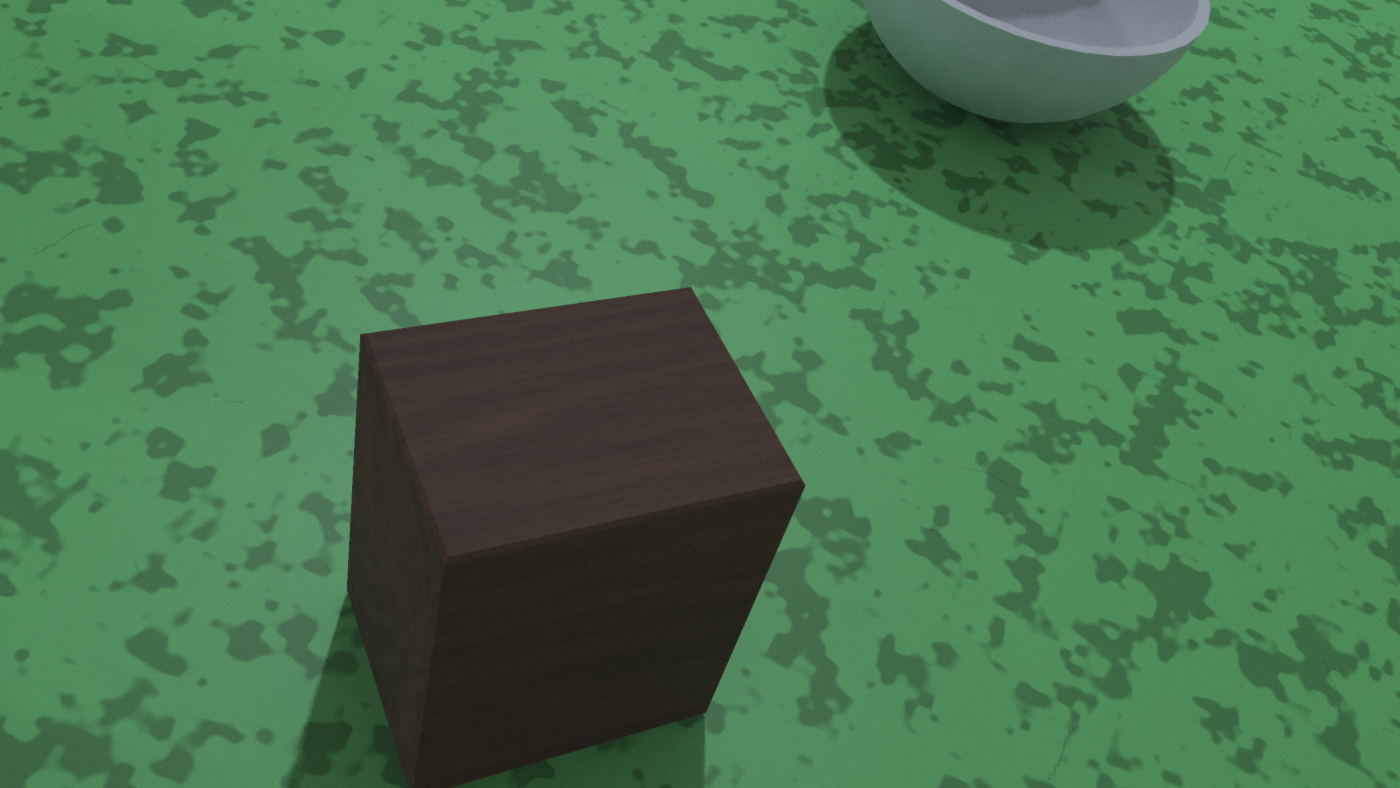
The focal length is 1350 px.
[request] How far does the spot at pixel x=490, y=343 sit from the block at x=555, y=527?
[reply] approximately 2.8 centimeters
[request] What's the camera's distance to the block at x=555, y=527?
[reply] approximately 14.7 centimeters
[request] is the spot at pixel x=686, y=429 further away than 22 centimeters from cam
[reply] no
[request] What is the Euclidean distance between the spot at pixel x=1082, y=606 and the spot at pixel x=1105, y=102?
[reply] approximately 13.1 centimeters
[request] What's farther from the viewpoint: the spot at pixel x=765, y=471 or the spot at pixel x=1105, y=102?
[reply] the spot at pixel x=1105, y=102
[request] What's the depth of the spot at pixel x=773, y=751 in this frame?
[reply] approximately 19.7 centimeters
